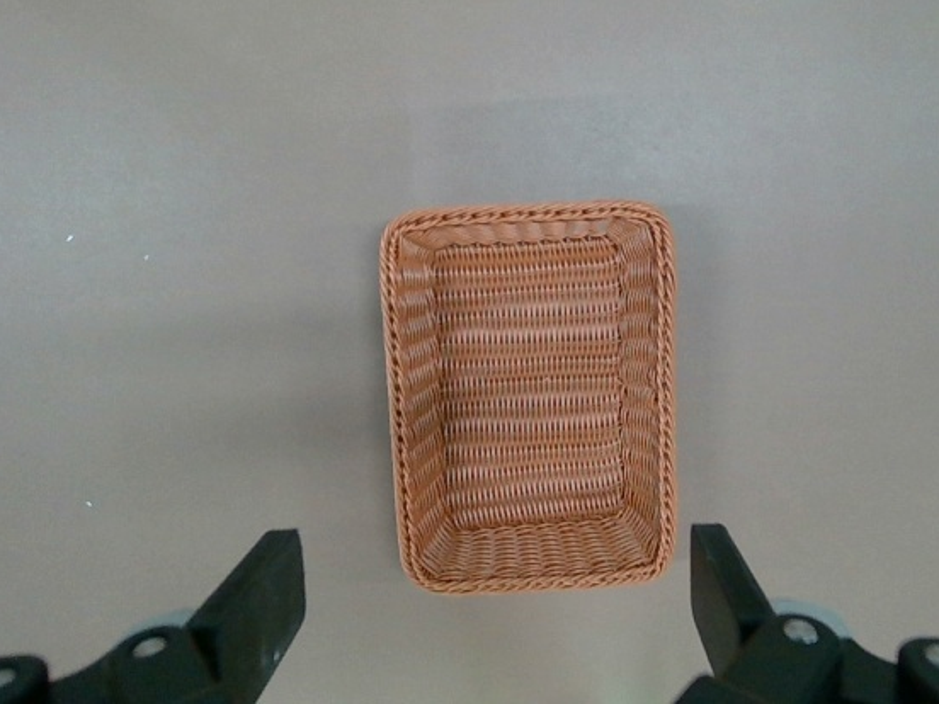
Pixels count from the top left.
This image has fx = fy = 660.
The basket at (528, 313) sideways from the fingers: how far?
Right 0.3 centimetres

Approach-axis distance from fingertips to the basket, please.
About 44.3 centimetres

